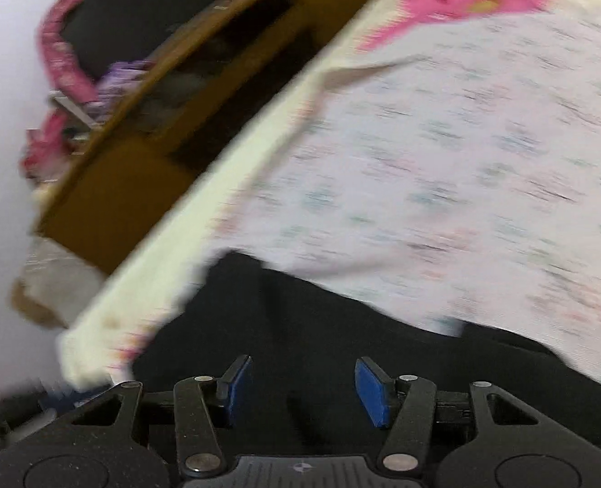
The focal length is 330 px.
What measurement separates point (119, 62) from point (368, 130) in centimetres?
92.5

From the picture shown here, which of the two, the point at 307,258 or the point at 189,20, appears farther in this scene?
the point at 189,20

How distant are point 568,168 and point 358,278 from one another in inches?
8.24

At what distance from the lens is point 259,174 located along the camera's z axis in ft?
1.438

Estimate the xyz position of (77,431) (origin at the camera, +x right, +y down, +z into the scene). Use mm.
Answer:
(-49, 39, 52)

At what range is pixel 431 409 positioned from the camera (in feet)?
0.232

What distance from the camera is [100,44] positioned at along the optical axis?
793 mm

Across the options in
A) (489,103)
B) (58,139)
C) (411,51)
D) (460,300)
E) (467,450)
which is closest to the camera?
(467,450)

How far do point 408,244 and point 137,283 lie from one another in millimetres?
339

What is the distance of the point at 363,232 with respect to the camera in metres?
0.300

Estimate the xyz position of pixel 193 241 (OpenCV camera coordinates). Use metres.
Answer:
(-0.138, -0.005, 0.424)

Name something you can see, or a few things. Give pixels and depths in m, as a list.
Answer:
- floral sheet (483,166): 0.263 m

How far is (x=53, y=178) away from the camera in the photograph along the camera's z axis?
0.781 meters

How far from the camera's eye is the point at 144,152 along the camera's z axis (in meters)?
0.742

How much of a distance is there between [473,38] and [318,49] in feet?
2.101

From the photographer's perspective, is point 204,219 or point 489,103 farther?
point 204,219

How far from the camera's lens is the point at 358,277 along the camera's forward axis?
277 millimetres

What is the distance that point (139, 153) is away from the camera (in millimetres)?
734
